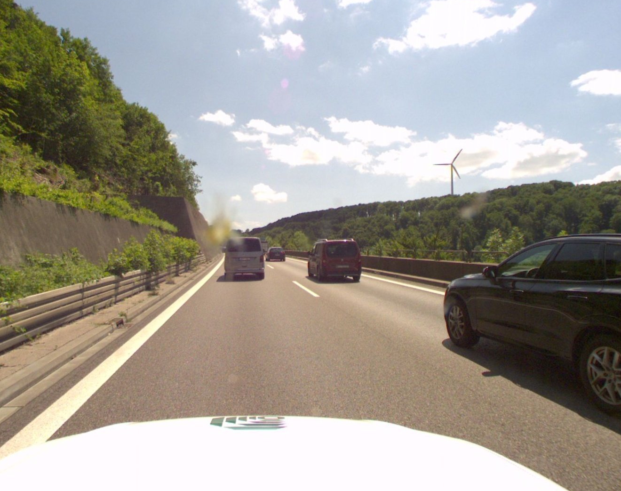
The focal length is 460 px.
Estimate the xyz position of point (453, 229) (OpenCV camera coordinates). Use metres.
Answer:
(8.67, -0.97, 30.56)

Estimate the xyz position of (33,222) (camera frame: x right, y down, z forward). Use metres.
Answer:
(-7.04, -0.56, 10.59)

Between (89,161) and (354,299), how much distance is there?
33.3m

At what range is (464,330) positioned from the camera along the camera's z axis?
7.12m

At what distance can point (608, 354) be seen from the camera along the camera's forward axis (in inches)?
181

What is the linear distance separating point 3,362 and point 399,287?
13.9 meters

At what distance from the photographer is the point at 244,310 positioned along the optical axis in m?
10.6

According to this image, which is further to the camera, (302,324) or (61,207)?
(61,207)

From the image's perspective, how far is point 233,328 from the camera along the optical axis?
8.42 meters

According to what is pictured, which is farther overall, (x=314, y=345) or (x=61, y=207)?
(x=61, y=207)

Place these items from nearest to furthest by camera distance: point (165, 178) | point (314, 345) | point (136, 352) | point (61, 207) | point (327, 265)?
point (136, 352) < point (314, 345) < point (61, 207) < point (327, 265) < point (165, 178)

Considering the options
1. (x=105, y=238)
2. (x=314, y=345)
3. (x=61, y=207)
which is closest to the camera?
(x=314, y=345)

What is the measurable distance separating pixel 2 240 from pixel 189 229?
30148 mm

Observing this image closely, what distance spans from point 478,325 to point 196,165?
2039 inches

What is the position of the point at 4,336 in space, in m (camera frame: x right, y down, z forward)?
(-4.11, 1.21, 5.55)

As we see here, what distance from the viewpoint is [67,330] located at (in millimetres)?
7156

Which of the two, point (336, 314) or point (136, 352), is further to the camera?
point (336, 314)

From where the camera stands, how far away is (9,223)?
931 centimetres

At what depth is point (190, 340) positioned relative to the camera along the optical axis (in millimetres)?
7375

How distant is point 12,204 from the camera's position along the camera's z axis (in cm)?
981

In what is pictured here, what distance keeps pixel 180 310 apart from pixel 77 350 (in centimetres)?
445

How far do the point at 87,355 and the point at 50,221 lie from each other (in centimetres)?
728

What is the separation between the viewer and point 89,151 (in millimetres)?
35292
